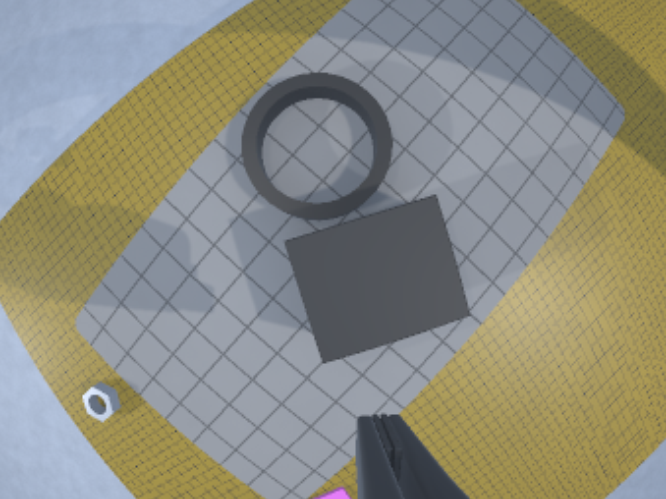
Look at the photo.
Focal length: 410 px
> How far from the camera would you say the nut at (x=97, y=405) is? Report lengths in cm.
~27.0 centimeters
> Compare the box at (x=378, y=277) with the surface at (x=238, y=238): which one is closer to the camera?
The box at (x=378, y=277)
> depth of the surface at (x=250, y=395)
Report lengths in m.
~0.275 meters
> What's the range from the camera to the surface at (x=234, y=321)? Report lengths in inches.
~10.8 inches
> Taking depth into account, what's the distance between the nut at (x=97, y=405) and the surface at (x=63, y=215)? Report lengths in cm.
~15.3 centimeters
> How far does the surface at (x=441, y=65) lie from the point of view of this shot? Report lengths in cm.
~27.0 centimeters
